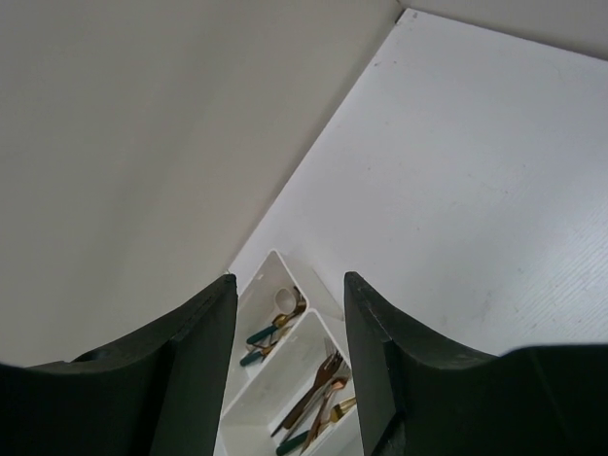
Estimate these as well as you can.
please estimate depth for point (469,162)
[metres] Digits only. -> 0.521
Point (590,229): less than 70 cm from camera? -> Yes
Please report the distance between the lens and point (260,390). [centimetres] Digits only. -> 59.6
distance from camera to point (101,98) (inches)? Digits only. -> 22.5
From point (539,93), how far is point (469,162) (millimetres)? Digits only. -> 114
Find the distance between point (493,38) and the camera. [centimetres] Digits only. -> 54.9
